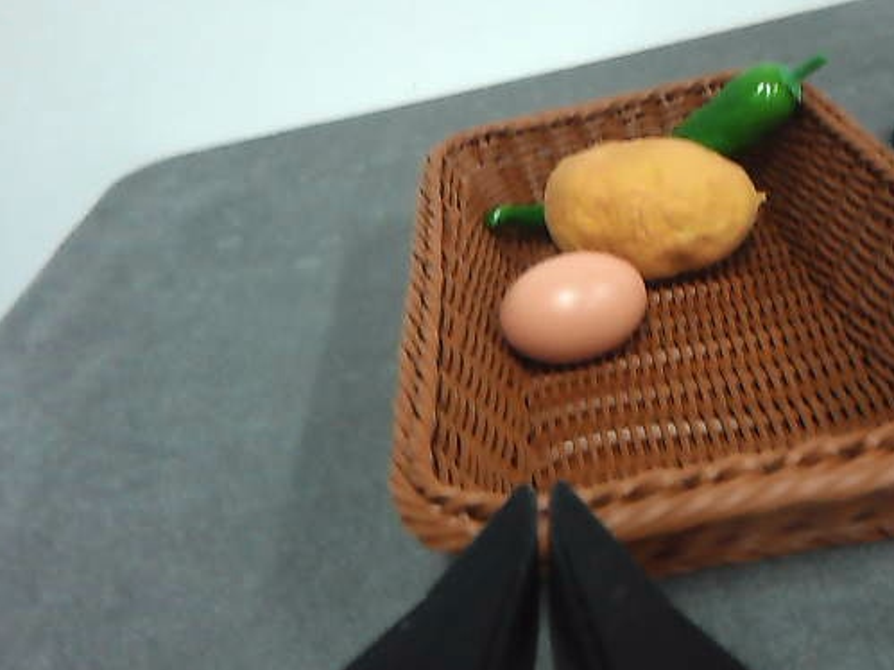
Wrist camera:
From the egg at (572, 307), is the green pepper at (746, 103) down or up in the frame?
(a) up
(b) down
(a) up
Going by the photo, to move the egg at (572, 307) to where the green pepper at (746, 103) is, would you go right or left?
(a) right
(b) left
(a) right
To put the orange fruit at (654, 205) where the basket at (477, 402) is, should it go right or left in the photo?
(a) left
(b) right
(a) left
